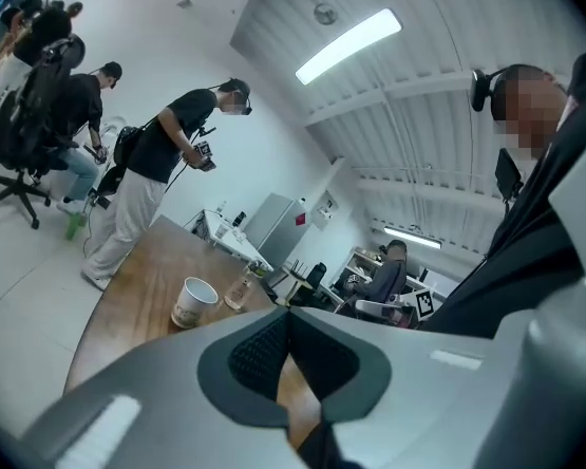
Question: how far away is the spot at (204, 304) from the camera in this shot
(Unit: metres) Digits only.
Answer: 0.26

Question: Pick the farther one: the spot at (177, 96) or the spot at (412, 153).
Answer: spot at (412, 153)

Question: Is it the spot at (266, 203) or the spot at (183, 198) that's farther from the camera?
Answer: spot at (266, 203)

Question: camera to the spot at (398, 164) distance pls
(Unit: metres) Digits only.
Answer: 2.02

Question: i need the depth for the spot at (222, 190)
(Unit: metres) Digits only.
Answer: 1.92

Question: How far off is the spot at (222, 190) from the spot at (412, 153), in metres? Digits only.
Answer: 2.57

